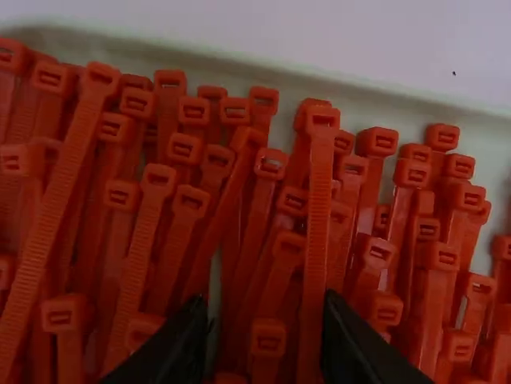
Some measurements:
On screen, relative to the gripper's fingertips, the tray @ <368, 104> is higher.
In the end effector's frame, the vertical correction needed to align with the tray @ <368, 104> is 5.5cm up.
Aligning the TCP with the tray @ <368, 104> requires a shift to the right.
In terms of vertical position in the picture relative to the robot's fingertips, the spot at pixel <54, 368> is further down.
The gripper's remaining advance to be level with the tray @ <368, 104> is 3.4cm.
